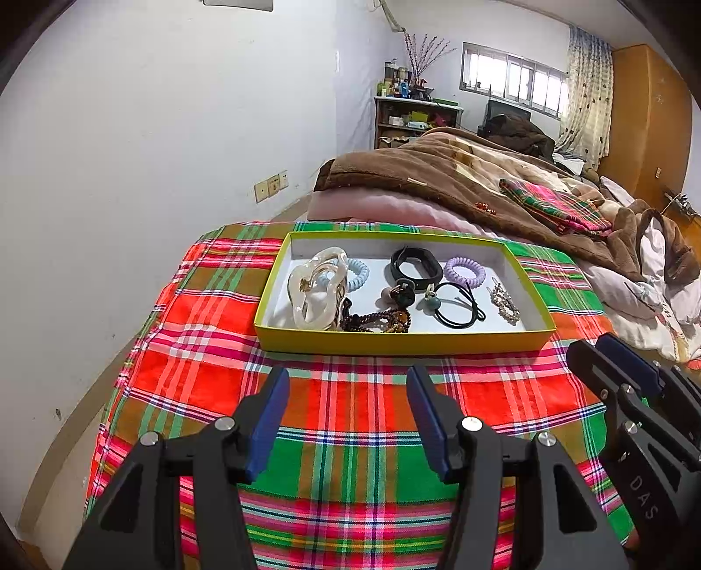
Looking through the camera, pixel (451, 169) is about 622 mm away.
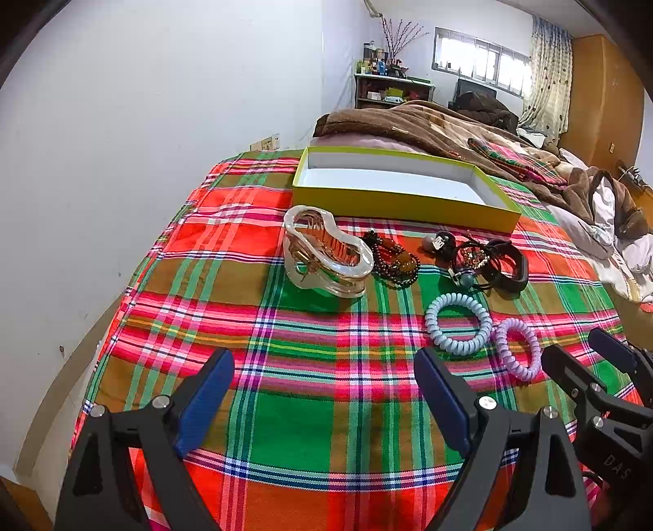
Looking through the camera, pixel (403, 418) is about 122 mm away.
